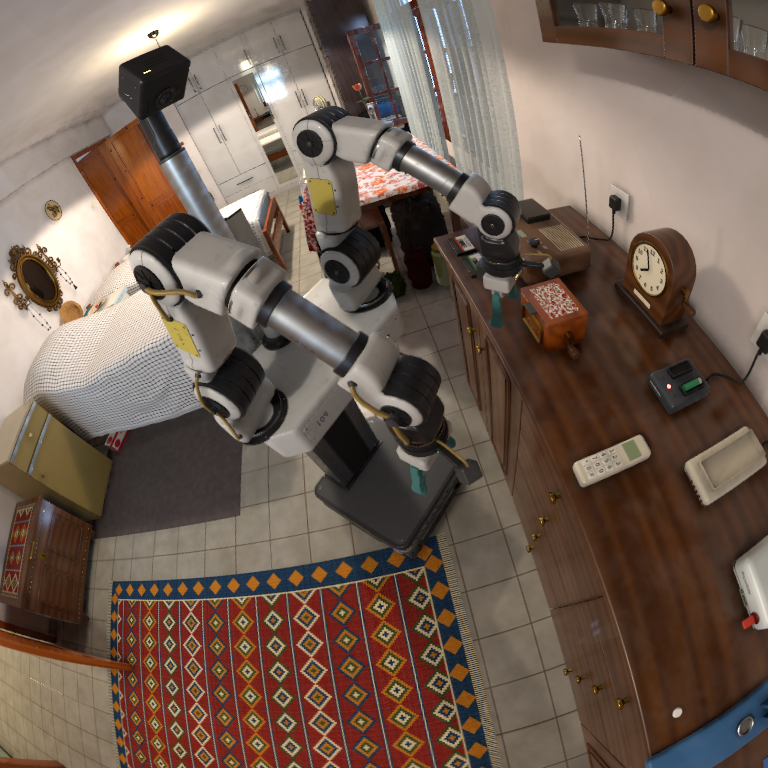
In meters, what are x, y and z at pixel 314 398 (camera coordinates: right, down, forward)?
(-0.127, 0.026, 0.660)

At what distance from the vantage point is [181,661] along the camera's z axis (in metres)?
1.201

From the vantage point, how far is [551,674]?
904 mm

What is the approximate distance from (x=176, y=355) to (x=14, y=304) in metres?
1.889

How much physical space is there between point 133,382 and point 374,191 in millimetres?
1727

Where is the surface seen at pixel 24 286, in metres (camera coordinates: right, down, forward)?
(-2.945, -0.799, 1.889)

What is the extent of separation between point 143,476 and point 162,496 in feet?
0.945

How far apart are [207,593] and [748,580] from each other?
6.300 feet

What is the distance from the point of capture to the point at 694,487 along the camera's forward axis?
1.481 feet

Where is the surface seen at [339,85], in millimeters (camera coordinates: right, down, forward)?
(-420, -2820, 2640)

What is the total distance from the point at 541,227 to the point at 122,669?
2606 mm

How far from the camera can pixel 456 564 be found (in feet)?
4.157

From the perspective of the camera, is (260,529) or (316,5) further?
(316,5)

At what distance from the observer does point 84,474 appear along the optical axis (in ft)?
5.963

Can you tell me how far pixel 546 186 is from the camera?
1.178m

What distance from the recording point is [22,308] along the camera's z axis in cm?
186.9

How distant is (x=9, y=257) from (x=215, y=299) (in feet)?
11.016

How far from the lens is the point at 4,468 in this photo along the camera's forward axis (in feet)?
4.217

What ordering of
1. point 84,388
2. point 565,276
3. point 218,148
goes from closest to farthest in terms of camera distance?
1. point 565,276
2. point 84,388
3. point 218,148

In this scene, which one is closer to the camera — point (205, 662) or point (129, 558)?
point (205, 662)

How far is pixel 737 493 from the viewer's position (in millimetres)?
421

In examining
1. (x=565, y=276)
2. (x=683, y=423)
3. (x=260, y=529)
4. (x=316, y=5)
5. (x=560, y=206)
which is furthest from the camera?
(x=316, y=5)

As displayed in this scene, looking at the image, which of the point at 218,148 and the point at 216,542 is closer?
the point at 216,542
